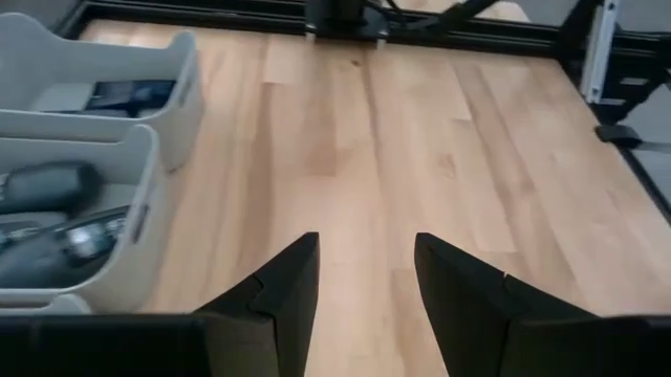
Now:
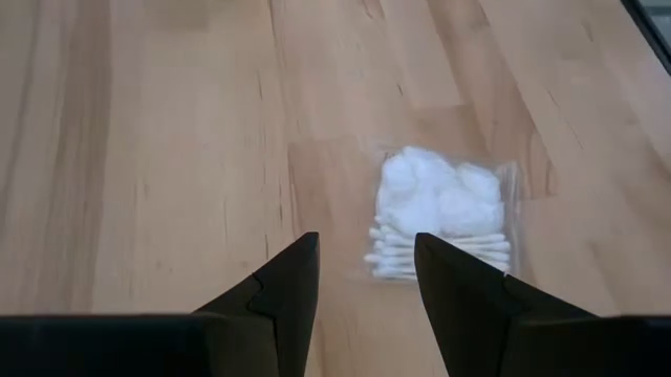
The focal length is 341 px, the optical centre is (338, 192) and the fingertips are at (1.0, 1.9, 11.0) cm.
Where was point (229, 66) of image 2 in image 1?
[350, 207]
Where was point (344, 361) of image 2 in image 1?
out of view
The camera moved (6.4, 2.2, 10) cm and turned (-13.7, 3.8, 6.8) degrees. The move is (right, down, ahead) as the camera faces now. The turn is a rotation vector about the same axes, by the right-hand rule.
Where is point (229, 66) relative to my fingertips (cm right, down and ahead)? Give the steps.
In image 1: (350, 207)
Lens distortion: small
With the camera's turn undone = (350, 207) rotated by (13.7, -3.8, -6.8) degrees = (324, 125)
Shift in x = 324 − 229 = 95 px
Pixels from centre = 324 − 338 = -14 px
Depth = (focal length × move right − pixels from centre × move ahead) ÷ shift = (341 × 6.4 − (-14) × 10) ÷ 95 = (2182.4 − (-140)) ÷ 95 = 2322.4 ÷ 95 = 24.4 cm
Right of the camera = (x − centre x) × depth ÷ focal length = (229 − 338) × 24.4 ÷ 341 = -7.8 cm
Down from the camera = (y − centre y) × depth ÷ focal length = (66 − 192) × 24.4 ÷ 341 = -9.0 cm
From the fingertips = (right, down, depth) − fingertips = (-7.8, -9.0, 24.4) − (1.0, 1.9, 11.0) = (-8.8, -10.9, 13.4) cm
Between the fingers? no
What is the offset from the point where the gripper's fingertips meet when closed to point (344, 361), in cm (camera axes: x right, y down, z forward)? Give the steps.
In image 1: out of view, so can't triangulate
Depth by eye ≈ 17.9 cm
Right of the camera = (x − centre x) × depth ÷ focal length = (344 − 338) × 17.9 ÷ 341 = 0.3 cm
Down from the camera = (y − centre y) × depth ÷ focal length = (361 − 192) × 17.9 ÷ 341 = 8.9 cm
From the fingertips = (right, down, depth) − fingertips = (0.3, 8.9, 17.9) − (1.0, 1.9, 11.0) = (-0.7, 7.0, 6.9) cm
Between the fingers? no
